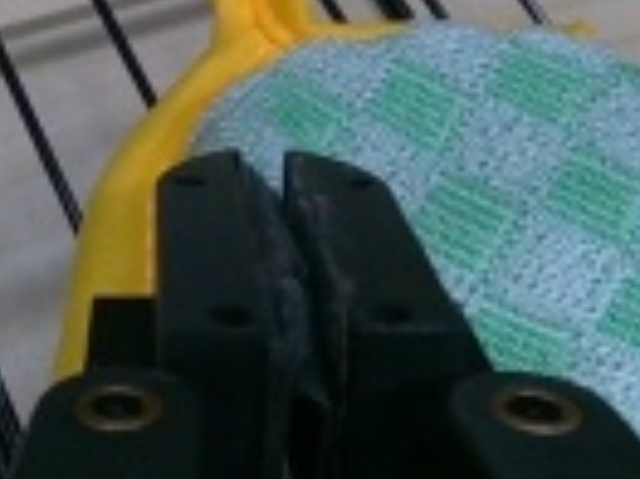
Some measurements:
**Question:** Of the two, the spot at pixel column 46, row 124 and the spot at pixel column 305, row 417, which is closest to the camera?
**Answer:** the spot at pixel column 305, row 417

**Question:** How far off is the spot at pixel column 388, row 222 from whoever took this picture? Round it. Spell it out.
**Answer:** ten centimetres

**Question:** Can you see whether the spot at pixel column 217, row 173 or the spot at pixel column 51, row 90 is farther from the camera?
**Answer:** the spot at pixel column 51, row 90

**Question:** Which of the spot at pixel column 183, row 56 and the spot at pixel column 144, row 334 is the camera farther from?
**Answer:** the spot at pixel column 183, row 56

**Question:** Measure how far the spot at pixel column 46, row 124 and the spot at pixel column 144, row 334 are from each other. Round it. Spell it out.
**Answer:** eleven centimetres

